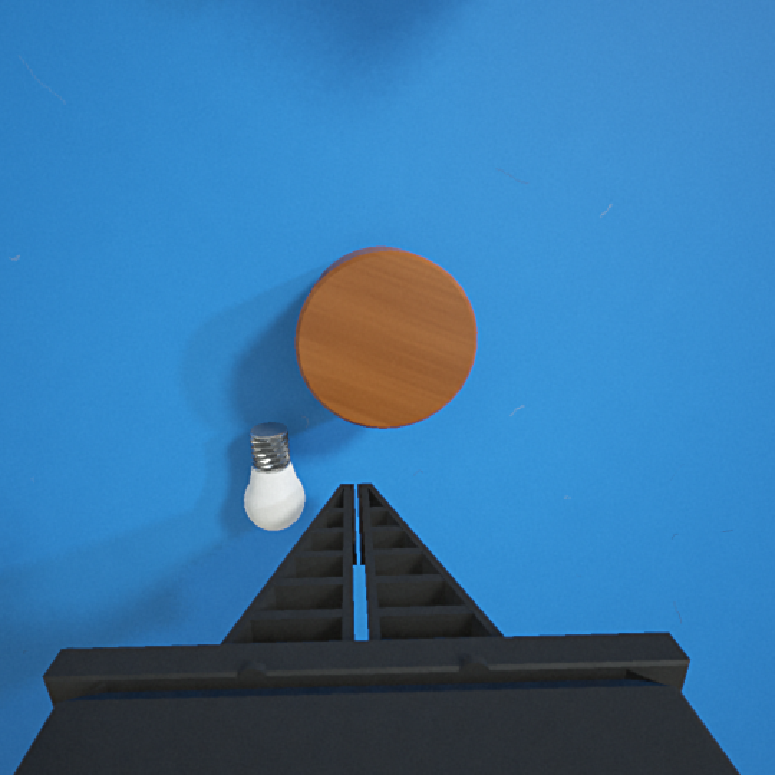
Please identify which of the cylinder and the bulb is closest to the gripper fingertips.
the bulb
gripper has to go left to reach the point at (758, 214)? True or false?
false
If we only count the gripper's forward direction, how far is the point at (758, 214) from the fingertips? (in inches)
0.8 in
